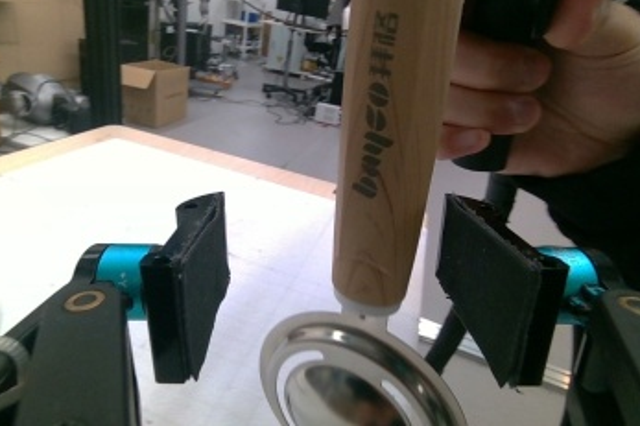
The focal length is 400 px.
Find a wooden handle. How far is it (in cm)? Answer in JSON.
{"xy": [404, 23], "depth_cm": 7.7}
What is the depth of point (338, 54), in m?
3.789
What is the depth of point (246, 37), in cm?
495.2
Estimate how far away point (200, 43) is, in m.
3.928
